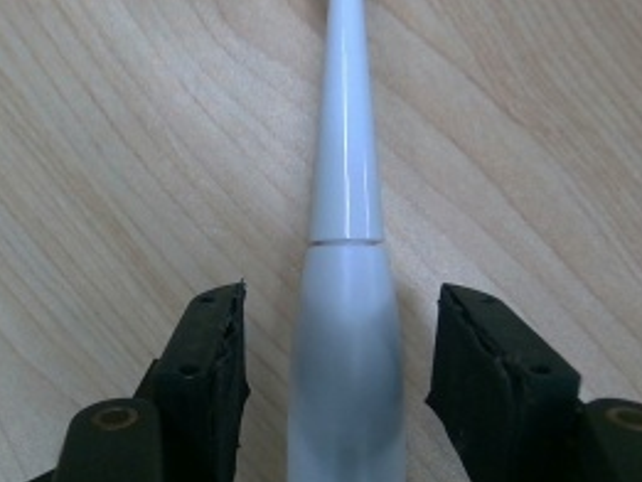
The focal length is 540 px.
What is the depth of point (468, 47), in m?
0.12
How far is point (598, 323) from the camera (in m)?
0.12
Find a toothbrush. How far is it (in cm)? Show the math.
Location: (345, 438)
Edge pixels: (301, 292), (394, 292)
Apparent size = 394 − 301 = 93 px
Real size ≈ 1.6 cm
Distance = focal length × real size / apparent size = 540 × 1.6 / 93 = 9.3 cm
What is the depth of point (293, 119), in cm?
12.2
